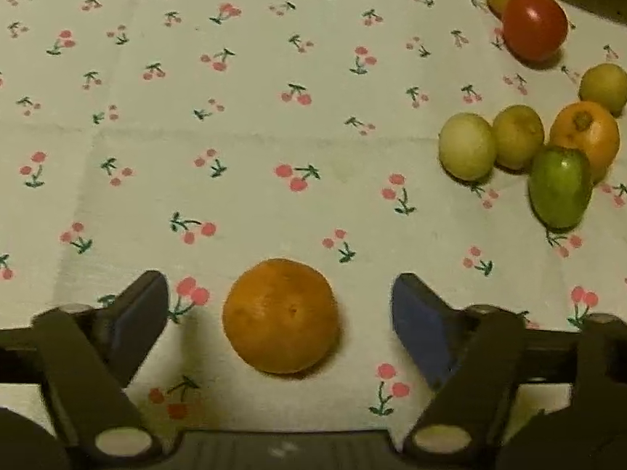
**In pixel coordinates, is x of the orange fruit located at 279,314 minus x of the red tomato located at 533,16 negative or positive?**
negative

**A crop window is centered on the red tomato located at 533,16. To re-center it on the orange fruit located at 279,314, which way should it slide, right or left?**
left

**Which side of the photo, bottom or top, should a crop start from so that the red tomato located at 533,16 disappears before the orange fruit located at 279,314?**
top

